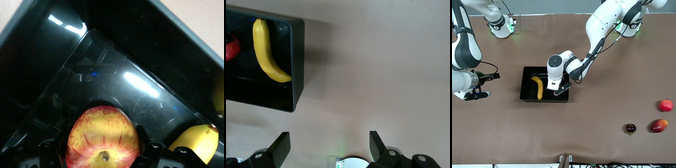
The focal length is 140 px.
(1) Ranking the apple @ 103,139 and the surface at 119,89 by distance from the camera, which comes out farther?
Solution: The surface at 119,89
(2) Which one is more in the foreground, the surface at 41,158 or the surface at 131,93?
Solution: The surface at 41,158
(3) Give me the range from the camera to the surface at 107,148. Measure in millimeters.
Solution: 115 mm
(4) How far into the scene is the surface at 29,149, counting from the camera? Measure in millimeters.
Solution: 169 mm
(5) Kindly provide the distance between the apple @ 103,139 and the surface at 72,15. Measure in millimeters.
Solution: 107 mm
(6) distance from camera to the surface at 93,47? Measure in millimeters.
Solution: 164 mm
